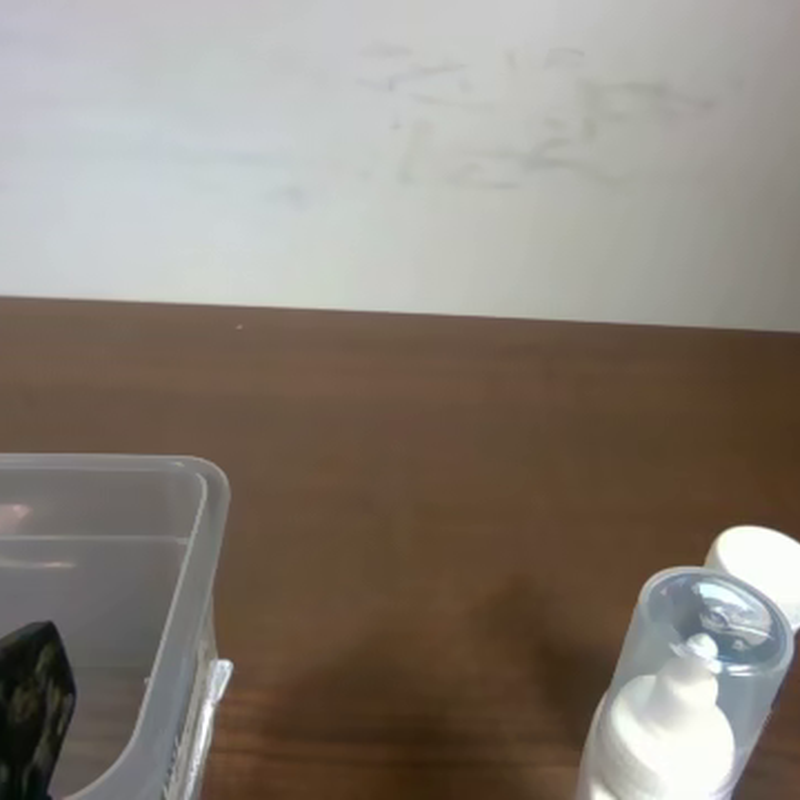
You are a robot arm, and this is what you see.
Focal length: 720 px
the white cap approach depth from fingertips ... 3.7 inches.
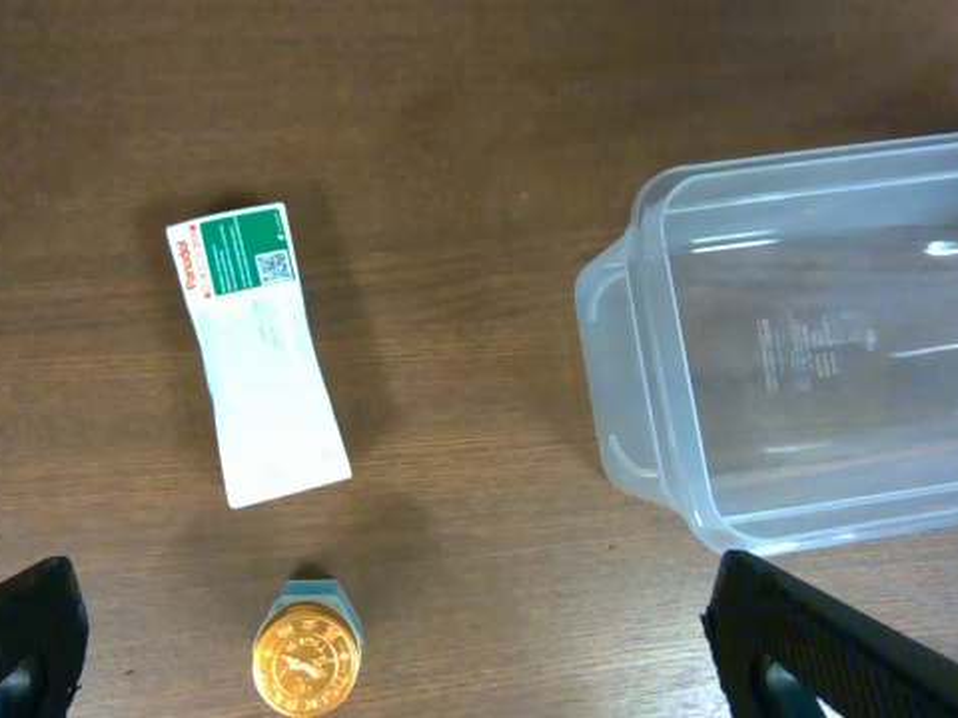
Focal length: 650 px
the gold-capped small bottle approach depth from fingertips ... 3.6 inches.
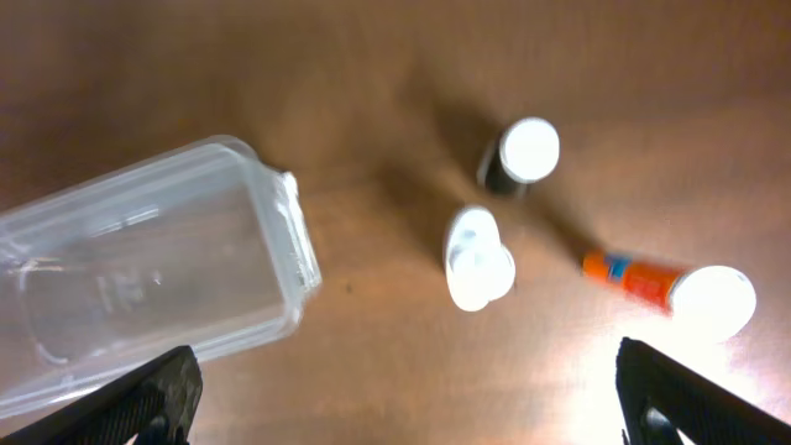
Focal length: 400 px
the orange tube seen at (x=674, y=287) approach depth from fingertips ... 3.9 inches.
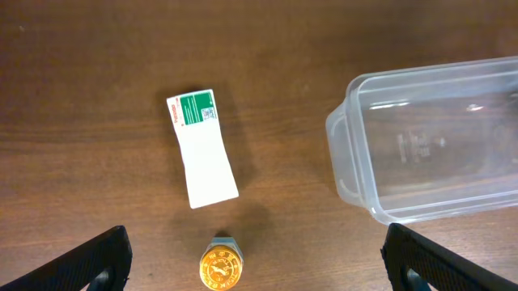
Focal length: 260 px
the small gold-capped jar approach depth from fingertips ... 3.8 inches.
